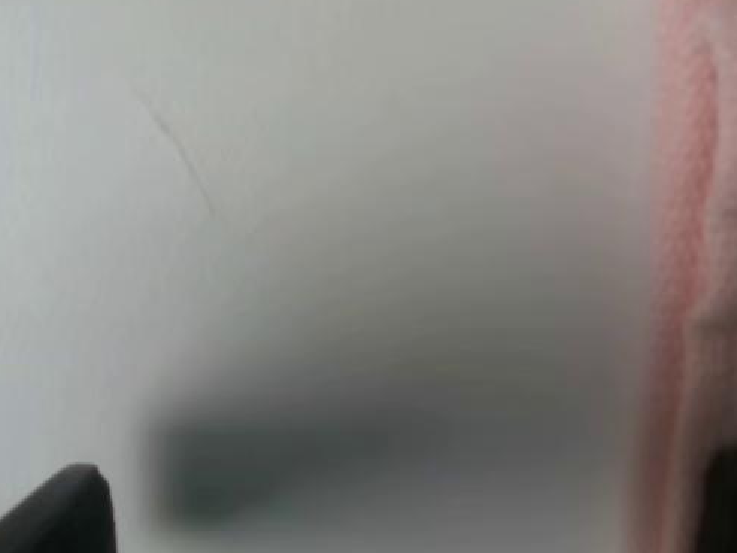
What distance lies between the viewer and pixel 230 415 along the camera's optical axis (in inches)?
4.86

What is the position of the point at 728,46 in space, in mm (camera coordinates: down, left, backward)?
(-26, -41, -103)

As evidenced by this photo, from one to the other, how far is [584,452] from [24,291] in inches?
3.02

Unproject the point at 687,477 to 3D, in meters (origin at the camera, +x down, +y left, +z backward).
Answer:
(0.026, -0.041, -0.118)

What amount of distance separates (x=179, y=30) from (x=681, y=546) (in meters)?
0.091

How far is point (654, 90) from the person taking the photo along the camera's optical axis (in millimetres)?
106

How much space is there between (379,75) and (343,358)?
0.037m

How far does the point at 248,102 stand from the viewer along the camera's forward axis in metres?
0.108

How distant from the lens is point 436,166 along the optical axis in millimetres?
110

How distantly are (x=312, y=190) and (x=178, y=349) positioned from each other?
29mm

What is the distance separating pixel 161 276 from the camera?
0.117 meters

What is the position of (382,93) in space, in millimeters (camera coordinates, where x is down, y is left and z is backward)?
(-22, -2, -107)

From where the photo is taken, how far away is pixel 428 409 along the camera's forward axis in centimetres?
12.2

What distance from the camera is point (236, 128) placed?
4.32 inches

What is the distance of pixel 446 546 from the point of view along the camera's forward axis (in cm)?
12.9

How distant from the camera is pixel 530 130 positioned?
108mm

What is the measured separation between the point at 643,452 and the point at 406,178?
0.049 m

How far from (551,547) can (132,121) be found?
80 millimetres
